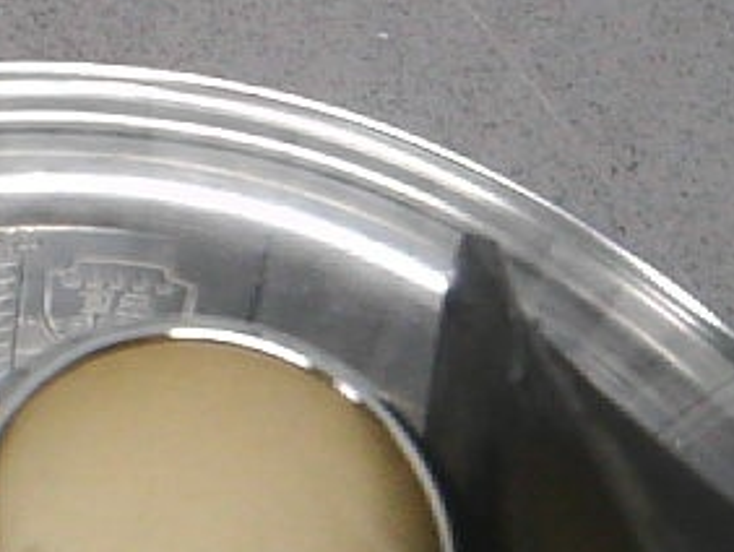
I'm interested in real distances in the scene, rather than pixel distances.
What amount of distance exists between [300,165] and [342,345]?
3.2 cm

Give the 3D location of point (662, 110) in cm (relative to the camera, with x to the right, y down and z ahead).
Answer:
(11.0, -6.3, 49.2)

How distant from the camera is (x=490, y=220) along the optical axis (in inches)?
8.78

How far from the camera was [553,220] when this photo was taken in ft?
0.734

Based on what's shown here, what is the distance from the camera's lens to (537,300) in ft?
0.710

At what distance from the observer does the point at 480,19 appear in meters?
0.504

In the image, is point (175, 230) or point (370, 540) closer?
point (370, 540)

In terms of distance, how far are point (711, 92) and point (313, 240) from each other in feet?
1.068

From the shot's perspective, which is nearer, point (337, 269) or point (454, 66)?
point (337, 269)

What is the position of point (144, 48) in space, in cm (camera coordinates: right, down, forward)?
(-7.8, -8.0, 44.1)

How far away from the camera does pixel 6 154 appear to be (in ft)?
0.685

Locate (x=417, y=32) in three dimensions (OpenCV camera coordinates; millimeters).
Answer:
(20, -93, 488)

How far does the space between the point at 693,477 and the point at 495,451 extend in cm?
1.9

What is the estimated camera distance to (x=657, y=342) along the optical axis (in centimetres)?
21.3

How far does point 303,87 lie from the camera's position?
44.8cm

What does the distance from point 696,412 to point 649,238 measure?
0.240 meters

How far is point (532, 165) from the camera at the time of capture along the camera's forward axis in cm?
45.2

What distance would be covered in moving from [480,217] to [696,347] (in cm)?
4.0

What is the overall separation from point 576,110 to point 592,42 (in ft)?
0.153

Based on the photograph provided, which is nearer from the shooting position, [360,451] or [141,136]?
[360,451]

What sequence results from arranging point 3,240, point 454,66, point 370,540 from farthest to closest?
point 454,66 → point 3,240 → point 370,540

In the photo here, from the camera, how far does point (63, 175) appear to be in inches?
8.34

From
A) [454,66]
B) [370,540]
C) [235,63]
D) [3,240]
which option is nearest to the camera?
[370,540]
